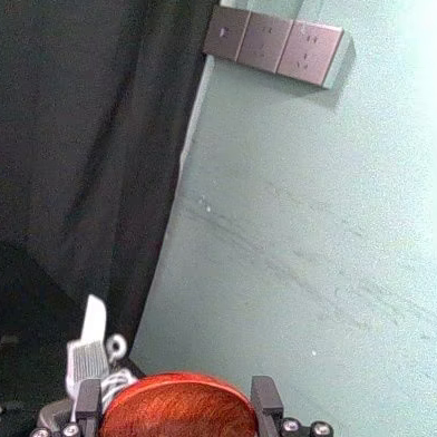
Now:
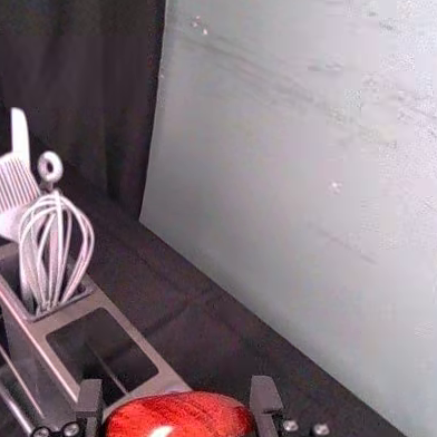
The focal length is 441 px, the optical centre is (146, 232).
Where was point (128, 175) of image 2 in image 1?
[125, 317]
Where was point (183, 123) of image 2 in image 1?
[181, 278]
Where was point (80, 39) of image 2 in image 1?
[102, 200]
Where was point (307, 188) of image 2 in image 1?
[289, 353]
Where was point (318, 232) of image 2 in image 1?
[298, 393]
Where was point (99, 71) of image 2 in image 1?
[113, 226]
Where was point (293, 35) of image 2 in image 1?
[282, 225]
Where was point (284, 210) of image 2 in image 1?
[268, 369]
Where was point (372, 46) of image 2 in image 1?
[346, 246]
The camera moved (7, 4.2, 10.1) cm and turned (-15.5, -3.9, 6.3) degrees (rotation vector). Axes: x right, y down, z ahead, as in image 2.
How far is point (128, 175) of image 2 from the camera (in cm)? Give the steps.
Match in image 1: (125, 317)
Lens distortion: small
Corrected for the turn = (125, 317) rotated by (15.5, 3.9, -6.3) degrees = (158, 197)
Disparity in x = 158 − 128 = 30 px
Pixels from centre = 158 − 146 = 12 px
Depth = (focal length × move right − pixels from centre × move ahead) ÷ disparity = (441 × 7 − 12 × 10.1) ÷ 30 = (3087 − 121.2) ÷ 30 = 2965.8 ÷ 30 = 98.9 cm
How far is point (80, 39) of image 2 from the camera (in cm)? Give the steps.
Match in image 1: (102, 200)
Lens distortion: small
Corrected for the turn = (102, 200) rotated by (15.5, 3.9, -6.3) degrees = (120, 79)
Disparity in x = 120 − 80 = 40 px
Pixels from centre = 120 − 146 = -26 px
Depth = (focal length × move right − pixels from centre × move ahead) ÷ disparity = (441 × 7 − (-26) × 10.1) ÷ 40 = (3087 − (-262.6)) ÷ 40 = 3349.6 ÷ 40 = 83.7 cm
